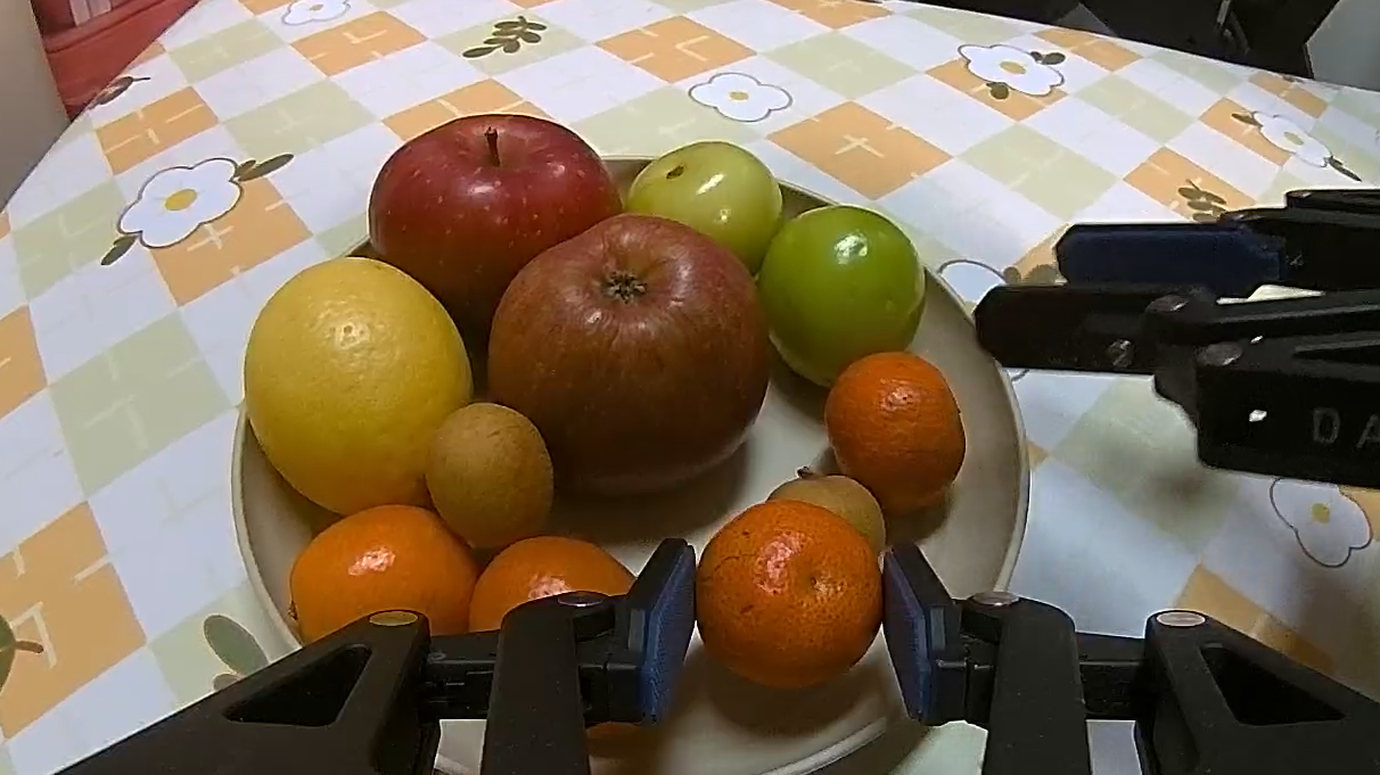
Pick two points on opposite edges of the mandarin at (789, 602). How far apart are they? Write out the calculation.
Physical size ≈ 3.4 cm
Opposite edges: (789, 500), (789, 689)
Size in the image = 689 − 500 = 189 px
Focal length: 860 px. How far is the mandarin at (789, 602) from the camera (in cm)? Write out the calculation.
Depth = focal length × physical size ÷ size in the image = 860 × 3.4 ÷ 189 = 15.5 cm
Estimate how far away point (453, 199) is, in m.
0.194
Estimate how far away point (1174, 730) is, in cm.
7.6
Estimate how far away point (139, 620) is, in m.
0.162
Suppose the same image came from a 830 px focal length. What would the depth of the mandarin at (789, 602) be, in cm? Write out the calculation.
Depth = focal length × physical size ÷ size in the image = 830 × 3.4 ÷ 189 = 14.9 cm
